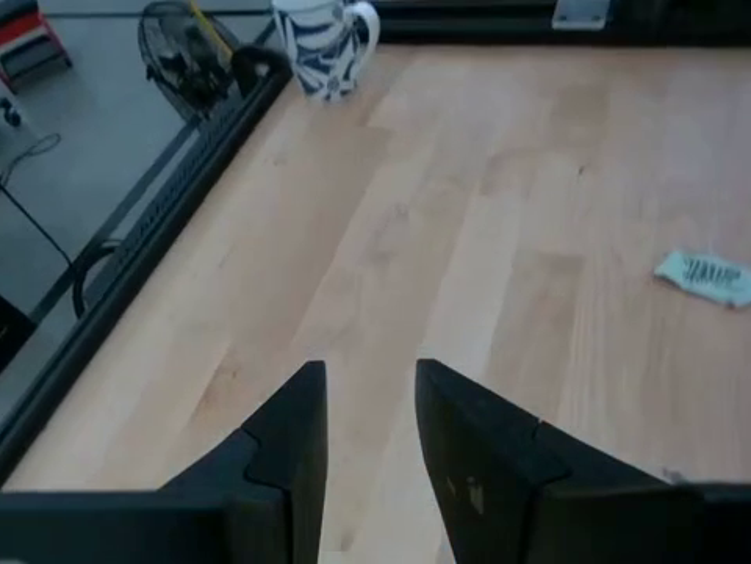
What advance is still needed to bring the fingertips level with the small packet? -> 21.5 centimeters in the pointing direction.
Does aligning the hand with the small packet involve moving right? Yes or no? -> Yes
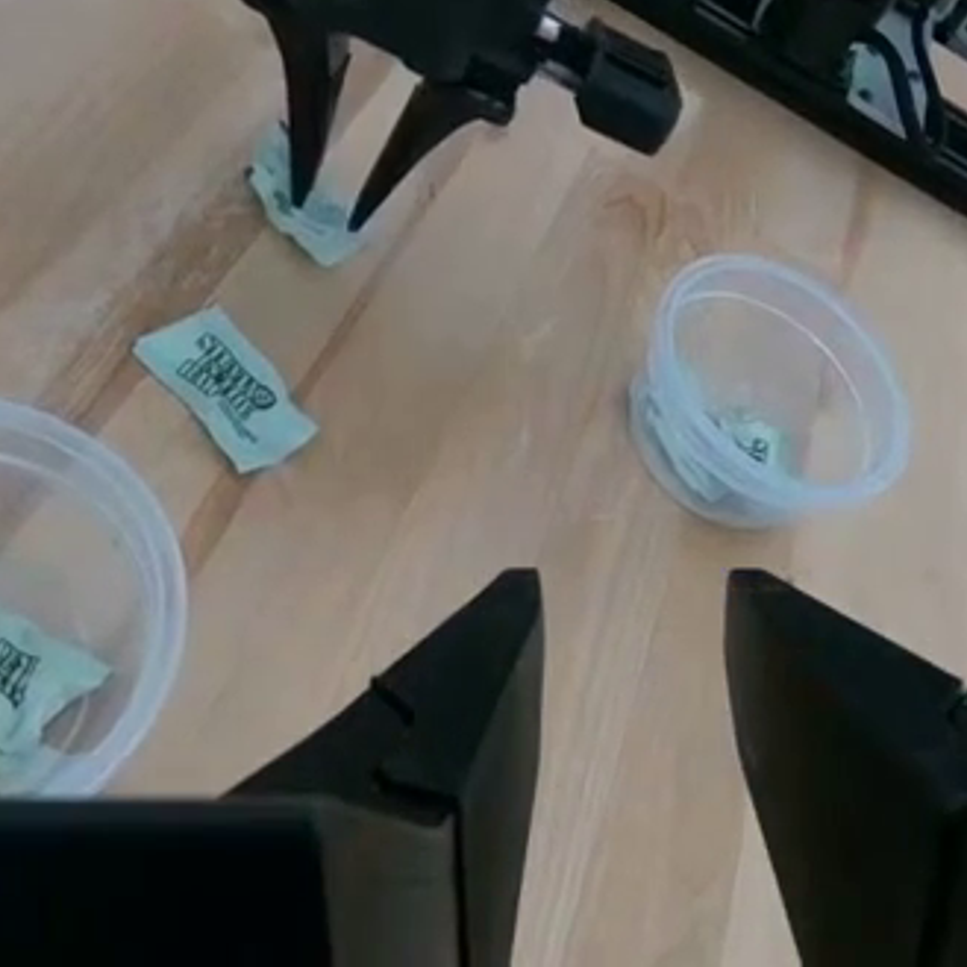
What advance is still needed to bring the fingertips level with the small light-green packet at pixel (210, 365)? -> 20.2 centimeters in the pointing direction.
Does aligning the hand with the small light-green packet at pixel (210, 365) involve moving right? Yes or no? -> No
